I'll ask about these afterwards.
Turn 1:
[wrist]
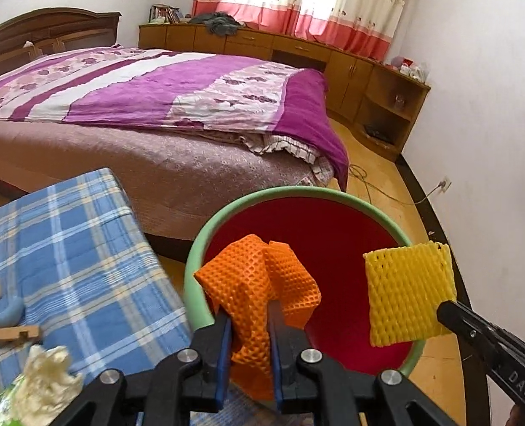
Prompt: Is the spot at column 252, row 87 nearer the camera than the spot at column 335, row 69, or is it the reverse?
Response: The spot at column 252, row 87.

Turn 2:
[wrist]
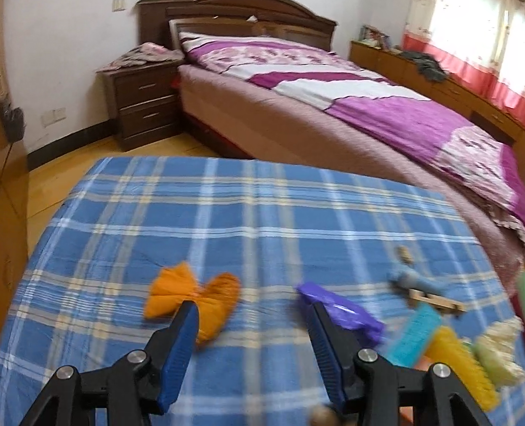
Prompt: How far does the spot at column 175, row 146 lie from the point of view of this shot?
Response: 1.503m.

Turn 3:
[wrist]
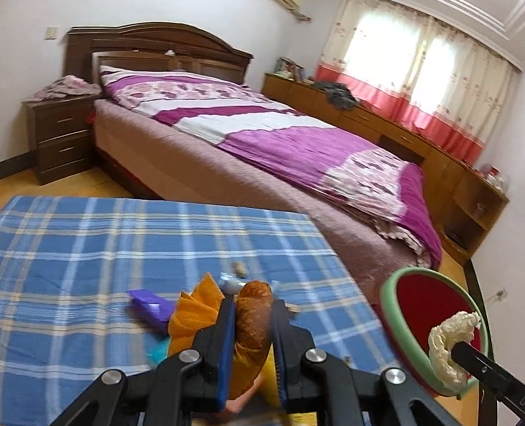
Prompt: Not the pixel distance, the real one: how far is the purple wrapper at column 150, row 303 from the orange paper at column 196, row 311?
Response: 0.132m.

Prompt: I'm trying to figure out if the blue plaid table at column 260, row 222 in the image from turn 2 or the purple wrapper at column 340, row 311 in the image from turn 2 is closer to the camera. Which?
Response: The purple wrapper.

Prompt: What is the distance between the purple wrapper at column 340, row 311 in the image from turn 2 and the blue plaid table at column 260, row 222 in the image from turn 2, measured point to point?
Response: 0.123m.

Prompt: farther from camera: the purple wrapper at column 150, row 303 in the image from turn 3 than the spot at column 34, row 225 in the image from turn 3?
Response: No.

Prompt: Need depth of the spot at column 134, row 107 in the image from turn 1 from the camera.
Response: 0.659m.

